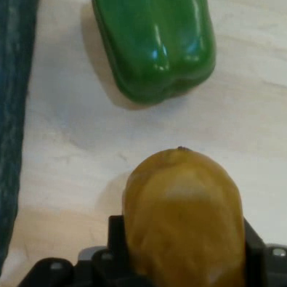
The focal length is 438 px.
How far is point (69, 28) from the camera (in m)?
0.314
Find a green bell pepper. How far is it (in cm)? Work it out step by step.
Pixel: (155, 40)
Endpoints: (104, 46), (215, 46)
Size in the image = 215 - 104 = 111 px
True size ≈ 6.7 cm
Depth = focal length * true size / size in the image = 438 * 6.7 / 111 = 26.4 cm
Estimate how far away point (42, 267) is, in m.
0.132
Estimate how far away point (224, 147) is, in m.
0.293
